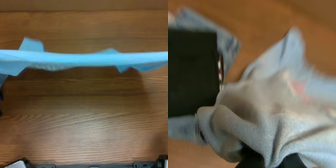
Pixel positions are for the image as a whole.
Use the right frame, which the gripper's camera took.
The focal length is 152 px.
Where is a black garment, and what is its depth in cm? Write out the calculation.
Location: (170, 75)
Edges: (171, 29), (171, 116)
Size in the image = 116 - 29 = 87 px
Physical size ~ 20.6 cm
Distance from the camera = focal length * physical size / size in the image = 152 * 20.6 / 87 = 36.0 cm
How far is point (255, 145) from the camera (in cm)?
7.1
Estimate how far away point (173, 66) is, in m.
0.337
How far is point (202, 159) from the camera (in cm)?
41.1
